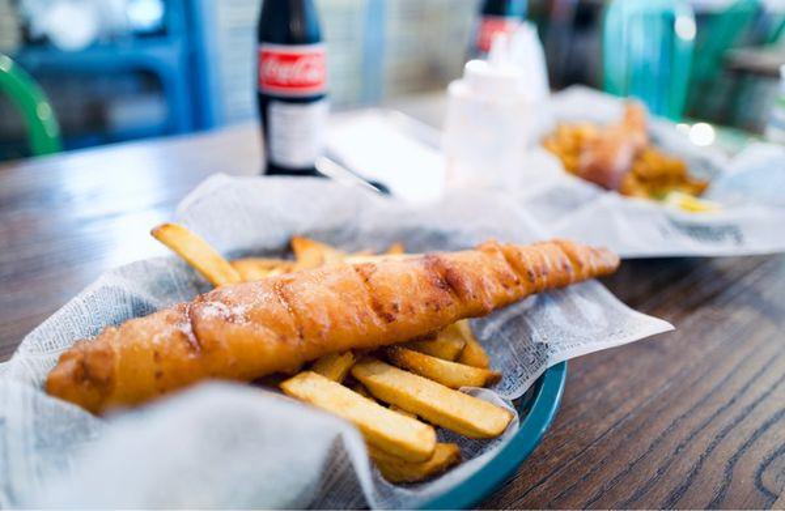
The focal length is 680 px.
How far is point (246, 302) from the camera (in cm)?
31.7
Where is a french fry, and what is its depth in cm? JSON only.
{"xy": [432, 400], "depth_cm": 30.7}
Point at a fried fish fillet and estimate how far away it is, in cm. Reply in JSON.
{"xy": [309, 319], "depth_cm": 31.3}
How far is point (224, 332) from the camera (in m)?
0.302
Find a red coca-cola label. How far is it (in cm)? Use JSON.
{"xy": [292, 69], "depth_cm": 50.2}
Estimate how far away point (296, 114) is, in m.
0.513
